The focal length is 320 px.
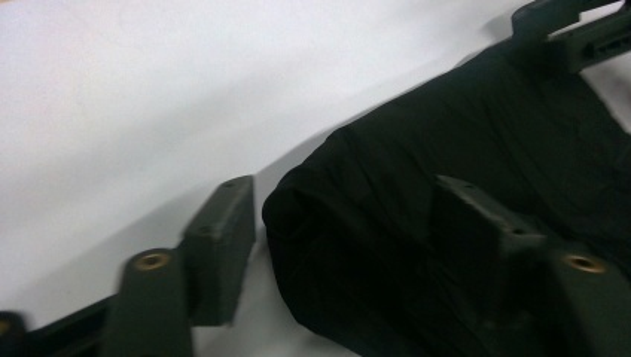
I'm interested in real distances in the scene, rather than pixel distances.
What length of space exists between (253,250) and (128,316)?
0.062 metres

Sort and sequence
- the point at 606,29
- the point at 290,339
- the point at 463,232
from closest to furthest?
the point at 463,232, the point at 290,339, the point at 606,29

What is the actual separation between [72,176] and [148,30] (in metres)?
0.081

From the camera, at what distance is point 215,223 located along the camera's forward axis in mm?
71

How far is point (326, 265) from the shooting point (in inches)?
3.52

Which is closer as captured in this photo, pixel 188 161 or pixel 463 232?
pixel 463 232

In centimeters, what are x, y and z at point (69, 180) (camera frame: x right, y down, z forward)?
(-9.0, 0.1, 11.7)

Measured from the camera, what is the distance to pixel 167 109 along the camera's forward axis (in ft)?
0.460

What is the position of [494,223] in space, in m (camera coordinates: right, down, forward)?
(0.039, 0.010, 0.071)

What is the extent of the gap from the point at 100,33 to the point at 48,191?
79 millimetres

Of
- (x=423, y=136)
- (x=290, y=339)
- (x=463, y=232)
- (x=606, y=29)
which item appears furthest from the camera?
(x=606, y=29)

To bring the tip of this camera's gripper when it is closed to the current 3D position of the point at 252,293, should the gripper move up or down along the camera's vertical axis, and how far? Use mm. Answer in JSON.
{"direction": "down", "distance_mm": 34}

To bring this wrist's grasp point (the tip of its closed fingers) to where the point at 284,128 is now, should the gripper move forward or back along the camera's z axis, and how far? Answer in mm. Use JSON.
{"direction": "forward", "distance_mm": 39}

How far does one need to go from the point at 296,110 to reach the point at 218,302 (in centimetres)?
11.0

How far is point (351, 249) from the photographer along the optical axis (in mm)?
89

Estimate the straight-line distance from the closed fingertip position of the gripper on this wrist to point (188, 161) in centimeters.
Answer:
6.7

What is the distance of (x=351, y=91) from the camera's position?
0.175m

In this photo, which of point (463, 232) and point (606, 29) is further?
point (606, 29)

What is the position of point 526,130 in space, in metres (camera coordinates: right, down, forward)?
(0.118, -0.027, 0.180)

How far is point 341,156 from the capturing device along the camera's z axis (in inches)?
4.12

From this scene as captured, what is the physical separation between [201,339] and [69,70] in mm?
123

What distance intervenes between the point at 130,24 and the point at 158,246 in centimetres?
11.0

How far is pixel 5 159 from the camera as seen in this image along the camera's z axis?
11.4cm

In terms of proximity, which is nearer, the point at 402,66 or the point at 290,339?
the point at 290,339

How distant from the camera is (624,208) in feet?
0.584

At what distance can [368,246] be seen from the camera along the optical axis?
8.8 cm

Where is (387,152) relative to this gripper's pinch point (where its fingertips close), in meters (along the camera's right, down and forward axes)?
(0.017, -0.017, 0.008)
